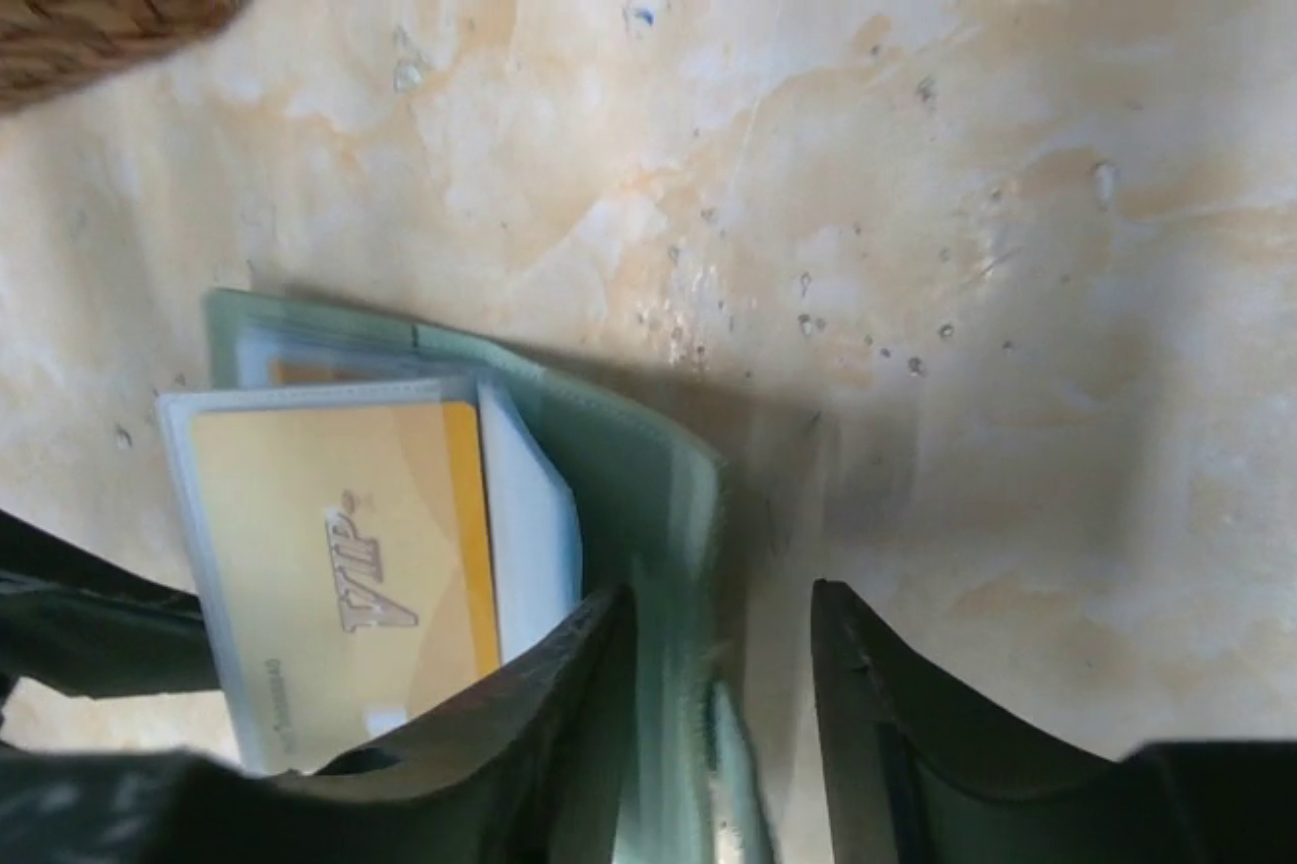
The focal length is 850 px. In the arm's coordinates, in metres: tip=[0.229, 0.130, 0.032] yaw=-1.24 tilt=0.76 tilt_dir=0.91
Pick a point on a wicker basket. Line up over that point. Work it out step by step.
Wicker basket: at (4, 50)
Where the gripper would land: (776, 560)
Offset right in the picture: about -0.176 m
Offset up in the picture: about 0.101 m
Picture right, in the arm's axes = (cos(yaw), sin(yaw)) = (cos(-1.24), sin(-1.24)) = (0.325, -0.946)
Picture up, in the arm's axes = (-sin(yaw), cos(yaw)) = (0.946, 0.325)
Move = offset right * picture right + offset up * picture up = -0.176 * (0.325, -0.946) + 0.101 * (0.946, 0.325) = (0.038, 0.199) m
Target = tip + move = (0.229, 0.130) + (0.038, 0.199) = (0.267, 0.329) m
Length of the move = sqrt(0.038^2 + 0.199^2) = 0.203 m
Already lined up (within 0.02 m)? 0.203 >= 0.02, so no
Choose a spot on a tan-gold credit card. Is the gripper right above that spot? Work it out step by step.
Tan-gold credit card: at (341, 487)
Where the gripper would land: (776, 560)
Offset right in the picture: about -0.076 m
Offset up in the picture: about 0.013 m
Picture right, in the arm's axes = (cos(yaw), sin(yaw)) = (cos(-1.24), sin(-1.24)) = (0.325, -0.946)
Picture up, in the arm's axes = (-sin(yaw), cos(yaw)) = (0.946, 0.325)
Move = offset right * picture right + offset up * picture up = -0.076 * (0.325, -0.946) + 0.013 * (0.946, 0.325) = (-0.012, 0.076) m
Target = tip + move = (0.229, 0.130) + (-0.012, 0.076) = (0.217, 0.206) m
Length of the move = sqrt((-0.012)^2 + 0.076^2) = 0.077 m
Lined up (within 0.02 m)? 0.077 >= 0.02, so no
